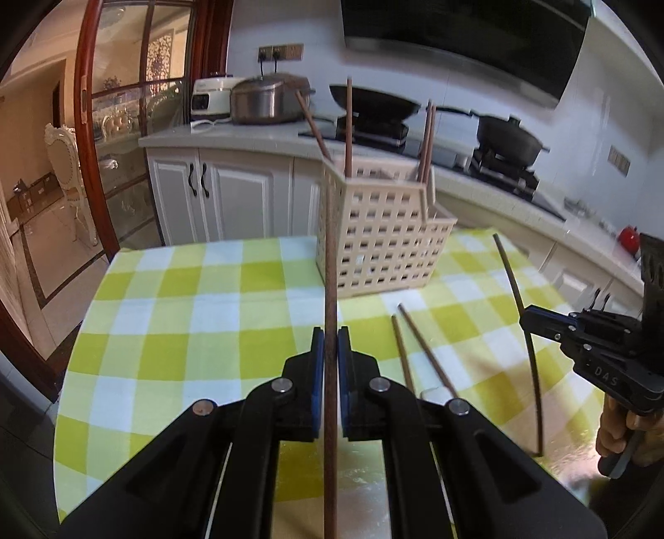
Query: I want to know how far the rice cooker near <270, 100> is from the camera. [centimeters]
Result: 76.4 centimeters from the camera.
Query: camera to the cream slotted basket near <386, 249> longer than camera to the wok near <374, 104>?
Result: no
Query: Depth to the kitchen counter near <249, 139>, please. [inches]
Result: Maybe 24.6 inches.
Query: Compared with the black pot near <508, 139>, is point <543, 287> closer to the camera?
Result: yes
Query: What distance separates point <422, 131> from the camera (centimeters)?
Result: Point <422, 131> sits about 95.4 centimeters away.
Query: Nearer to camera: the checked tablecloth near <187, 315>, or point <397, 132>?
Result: Going with the checked tablecloth near <187, 315>.
